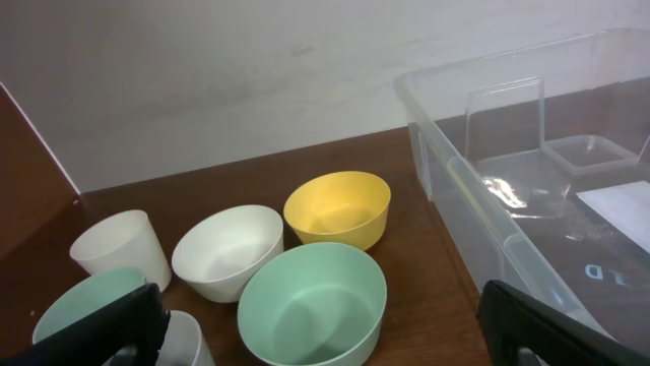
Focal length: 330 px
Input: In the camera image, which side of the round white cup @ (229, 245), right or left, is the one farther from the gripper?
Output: left
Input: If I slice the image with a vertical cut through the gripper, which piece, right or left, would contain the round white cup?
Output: left
